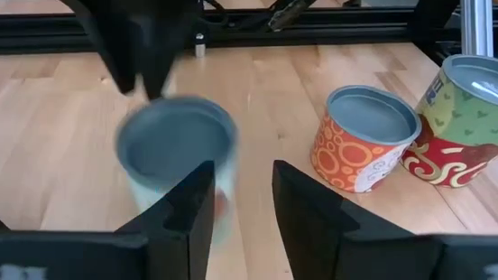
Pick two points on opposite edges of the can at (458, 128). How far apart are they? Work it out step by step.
Real span ≈ 10.1 cm
Endpoints: (443, 185), (479, 56)
Apparent span = √((479 - 443)² + (185 - 56)²) = 134 px
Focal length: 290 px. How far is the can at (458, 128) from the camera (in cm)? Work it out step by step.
Depth = focal length · real span / apparent span = 290 · 10.1 / 134 = 21.9 cm
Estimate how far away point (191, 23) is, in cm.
15.9
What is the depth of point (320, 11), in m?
0.42
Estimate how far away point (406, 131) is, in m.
0.20
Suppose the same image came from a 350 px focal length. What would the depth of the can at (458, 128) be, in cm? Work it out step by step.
Depth = focal length · real span / apparent span = 350 · 10.1 / 134 = 26.4 cm
